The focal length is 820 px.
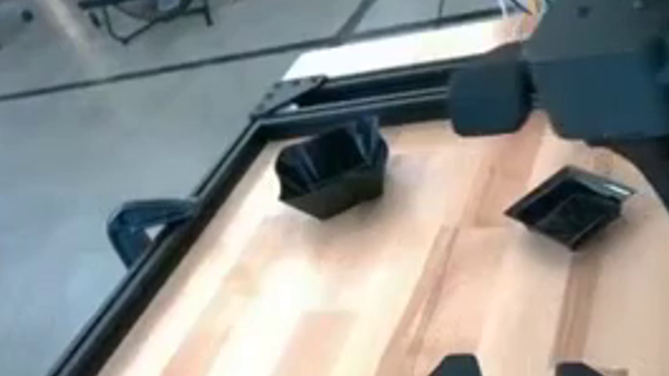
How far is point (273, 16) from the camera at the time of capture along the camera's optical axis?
12.496ft

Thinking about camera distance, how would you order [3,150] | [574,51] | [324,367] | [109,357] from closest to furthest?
[574,51] < [324,367] < [109,357] < [3,150]

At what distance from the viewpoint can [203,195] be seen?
0.704m

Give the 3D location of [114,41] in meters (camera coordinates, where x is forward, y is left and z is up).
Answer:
(4.357, 1.081, 0.726)

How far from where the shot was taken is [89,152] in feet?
10.739

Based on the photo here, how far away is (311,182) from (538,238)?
196mm

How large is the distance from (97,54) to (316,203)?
12.660 feet

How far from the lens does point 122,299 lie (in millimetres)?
621

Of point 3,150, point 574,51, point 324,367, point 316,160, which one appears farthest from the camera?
point 3,150

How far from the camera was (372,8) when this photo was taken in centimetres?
345.5

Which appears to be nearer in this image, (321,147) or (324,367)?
(324,367)

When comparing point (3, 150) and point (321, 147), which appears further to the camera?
point (3, 150)

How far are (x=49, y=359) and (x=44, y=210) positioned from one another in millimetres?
896

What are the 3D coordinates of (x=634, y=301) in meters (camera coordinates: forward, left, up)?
(0.441, -0.170, -0.064)

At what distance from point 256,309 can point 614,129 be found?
37.1 centimetres

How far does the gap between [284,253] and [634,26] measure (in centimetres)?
41.7

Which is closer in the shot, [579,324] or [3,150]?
[579,324]

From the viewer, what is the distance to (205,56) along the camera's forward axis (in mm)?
3692

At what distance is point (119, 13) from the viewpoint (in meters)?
4.692

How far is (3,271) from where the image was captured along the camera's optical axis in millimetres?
2747

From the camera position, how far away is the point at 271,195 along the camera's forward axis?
27.42 inches

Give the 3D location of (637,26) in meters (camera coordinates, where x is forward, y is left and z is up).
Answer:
(0.230, -0.087, 0.047)

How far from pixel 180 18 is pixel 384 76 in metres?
3.649
